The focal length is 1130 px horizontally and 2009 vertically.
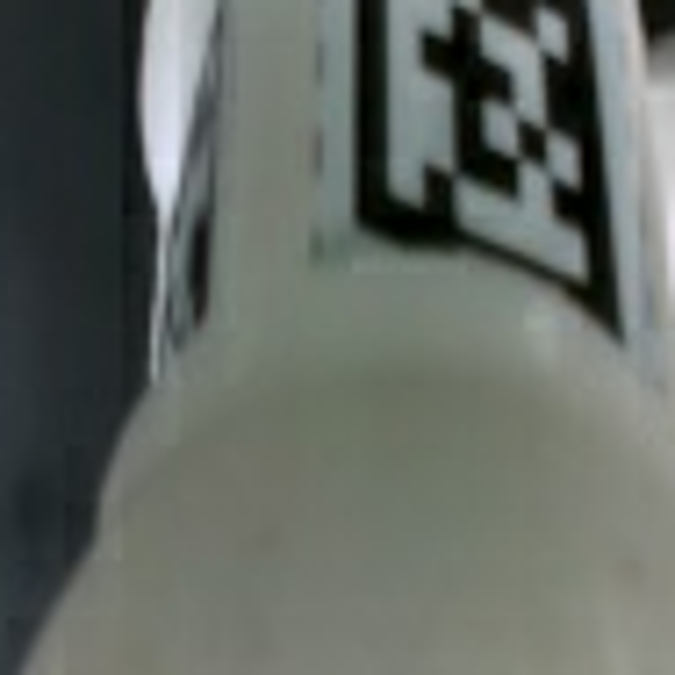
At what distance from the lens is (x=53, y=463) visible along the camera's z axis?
190 mm

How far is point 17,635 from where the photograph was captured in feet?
0.645

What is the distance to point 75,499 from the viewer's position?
0.630 feet

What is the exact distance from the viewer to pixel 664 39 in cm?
18.5

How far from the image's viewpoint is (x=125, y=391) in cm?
18.8

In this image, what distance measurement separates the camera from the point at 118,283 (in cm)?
18.4

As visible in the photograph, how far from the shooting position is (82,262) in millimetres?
182
